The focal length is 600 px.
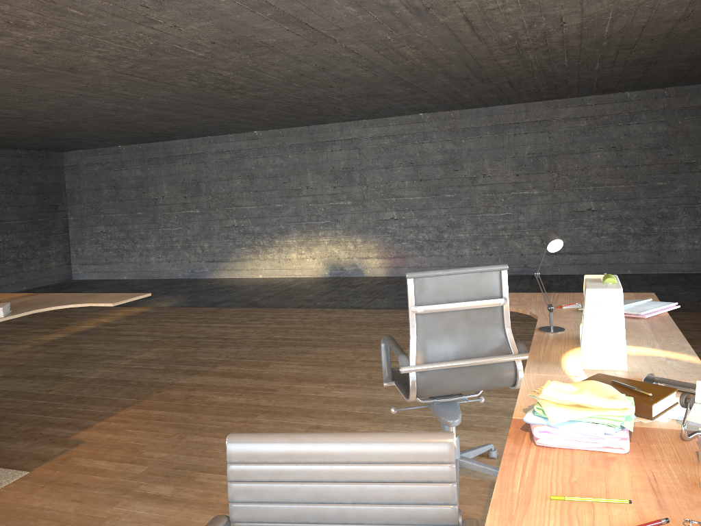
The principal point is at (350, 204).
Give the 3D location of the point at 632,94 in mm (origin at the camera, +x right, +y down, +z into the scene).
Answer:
(3997, -1552, 8574)

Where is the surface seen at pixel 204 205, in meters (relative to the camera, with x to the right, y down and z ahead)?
(-2.69, 0.02, 11.12)

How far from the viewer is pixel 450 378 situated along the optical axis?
2487mm

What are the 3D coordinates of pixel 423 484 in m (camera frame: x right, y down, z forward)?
(0.15, 0.56, 1.22)

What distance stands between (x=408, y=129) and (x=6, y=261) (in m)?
7.57

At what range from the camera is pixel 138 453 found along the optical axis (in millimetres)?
3321

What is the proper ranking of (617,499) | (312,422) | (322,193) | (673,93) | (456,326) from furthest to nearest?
(322,193)
(673,93)
(312,422)
(456,326)
(617,499)

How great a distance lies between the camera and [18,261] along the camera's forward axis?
1113 cm

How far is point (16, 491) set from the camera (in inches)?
116

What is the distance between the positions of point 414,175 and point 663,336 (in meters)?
7.49

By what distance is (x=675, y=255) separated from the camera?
8474mm

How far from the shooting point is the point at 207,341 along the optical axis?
19.2ft

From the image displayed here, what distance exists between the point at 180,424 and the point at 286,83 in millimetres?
3658

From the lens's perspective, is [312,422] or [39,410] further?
[39,410]

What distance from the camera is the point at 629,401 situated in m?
1.50

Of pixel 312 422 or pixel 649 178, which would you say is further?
pixel 649 178

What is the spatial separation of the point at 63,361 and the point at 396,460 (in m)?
5.03

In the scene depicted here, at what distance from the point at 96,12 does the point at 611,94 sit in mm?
7319

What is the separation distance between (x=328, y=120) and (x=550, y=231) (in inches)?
152

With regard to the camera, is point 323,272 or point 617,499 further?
point 323,272

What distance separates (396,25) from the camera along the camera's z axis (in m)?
4.30

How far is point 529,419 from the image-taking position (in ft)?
4.79

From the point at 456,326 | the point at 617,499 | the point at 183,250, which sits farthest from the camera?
the point at 183,250
